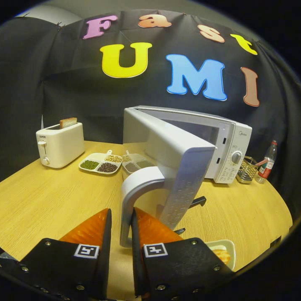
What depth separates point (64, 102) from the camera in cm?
71.9

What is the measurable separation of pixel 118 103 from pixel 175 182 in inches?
28.48

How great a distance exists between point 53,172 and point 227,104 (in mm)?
914

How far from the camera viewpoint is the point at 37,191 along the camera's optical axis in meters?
0.296

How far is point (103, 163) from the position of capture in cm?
50.9

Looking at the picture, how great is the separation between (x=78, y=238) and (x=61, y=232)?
0.732 feet

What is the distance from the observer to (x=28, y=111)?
1.897 ft

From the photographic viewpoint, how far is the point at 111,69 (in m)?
0.641

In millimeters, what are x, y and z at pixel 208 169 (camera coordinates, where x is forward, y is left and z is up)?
(434, -202, -72)

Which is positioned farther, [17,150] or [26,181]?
[17,150]

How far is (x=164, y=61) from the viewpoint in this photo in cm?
60.3

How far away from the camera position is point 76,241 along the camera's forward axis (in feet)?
0.212

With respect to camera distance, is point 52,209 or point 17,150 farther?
point 17,150

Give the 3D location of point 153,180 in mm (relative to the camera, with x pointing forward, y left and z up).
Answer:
(117, -4, -30)

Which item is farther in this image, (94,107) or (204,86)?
(94,107)

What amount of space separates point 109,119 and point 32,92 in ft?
1.952

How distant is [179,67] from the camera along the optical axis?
1.986 ft

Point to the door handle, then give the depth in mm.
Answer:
(131,196), 111 mm
